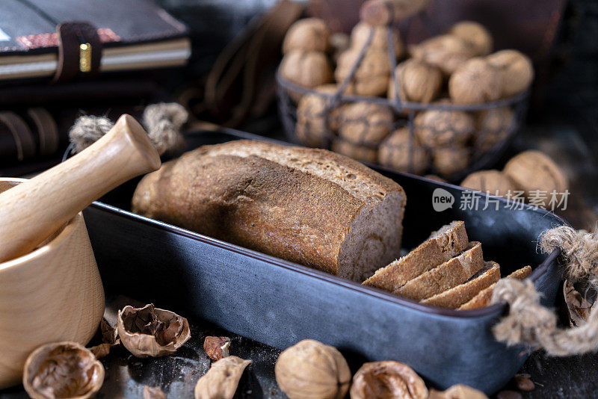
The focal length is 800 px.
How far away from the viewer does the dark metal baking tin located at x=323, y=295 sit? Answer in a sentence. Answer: In this image, the depth of the dark metal baking tin located at x=323, y=295 is roughly 39.2cm.
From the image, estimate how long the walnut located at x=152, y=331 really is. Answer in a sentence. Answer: The true length of the walnut located at x=152, y=331, not its pixel size, is 3.9cm.
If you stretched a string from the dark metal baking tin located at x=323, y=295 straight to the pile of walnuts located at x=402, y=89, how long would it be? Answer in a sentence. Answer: In the real scene, the dark metal baking tin located at x=323, y=295 and the pile of walnuts located at x=402, y=89 are separated by 21.9cm, point to point.
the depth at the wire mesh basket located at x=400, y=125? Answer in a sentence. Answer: Judging by eye, the wire mesh basket located at x=400, y=125 is 57.4cm from the camera.
